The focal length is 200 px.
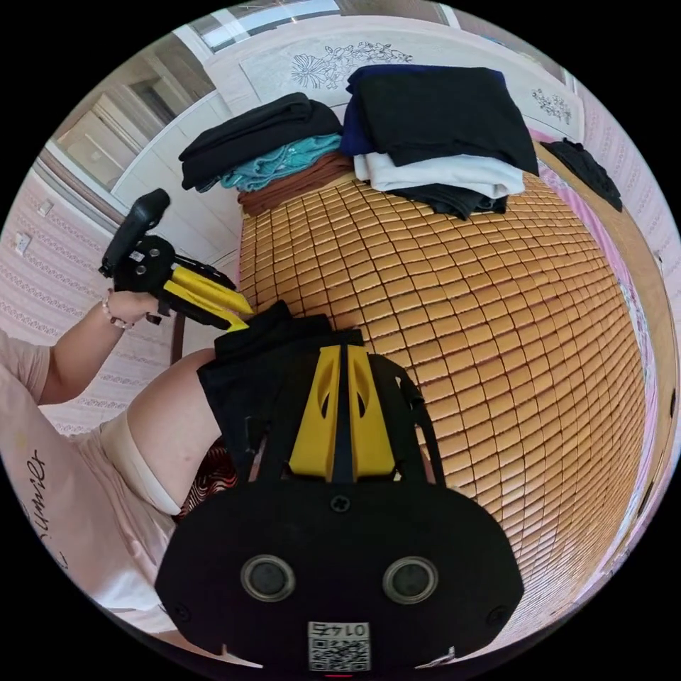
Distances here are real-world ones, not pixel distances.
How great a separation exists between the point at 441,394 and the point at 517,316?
170mm

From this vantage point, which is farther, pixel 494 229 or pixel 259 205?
pixel 259 205

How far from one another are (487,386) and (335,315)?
237 mm

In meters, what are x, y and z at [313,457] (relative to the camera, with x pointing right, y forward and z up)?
(-0.010, 0.061, -0.037)

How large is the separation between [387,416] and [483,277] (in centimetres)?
29.7

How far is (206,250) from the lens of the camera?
3.474 feet

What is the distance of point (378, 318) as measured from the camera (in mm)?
272

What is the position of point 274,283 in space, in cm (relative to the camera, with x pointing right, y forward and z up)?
(-12.0, 32.9, 11.2)

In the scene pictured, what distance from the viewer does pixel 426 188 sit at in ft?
0.859

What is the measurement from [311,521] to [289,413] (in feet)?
0.140

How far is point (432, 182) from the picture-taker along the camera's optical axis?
244 millimetres

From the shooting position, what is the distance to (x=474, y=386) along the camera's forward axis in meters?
0.225

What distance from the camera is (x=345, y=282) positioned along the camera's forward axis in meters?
0.299

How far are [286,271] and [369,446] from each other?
13.07 inches

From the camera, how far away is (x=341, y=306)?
28.8 cm

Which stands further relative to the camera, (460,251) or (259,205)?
(259,205)

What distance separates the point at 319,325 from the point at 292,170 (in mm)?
332

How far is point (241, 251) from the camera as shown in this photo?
38.2cm

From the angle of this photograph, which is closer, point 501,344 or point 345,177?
point 501,344

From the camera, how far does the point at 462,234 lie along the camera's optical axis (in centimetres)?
27.3

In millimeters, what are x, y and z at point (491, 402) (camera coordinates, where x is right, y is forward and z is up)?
(201, 215, -74)
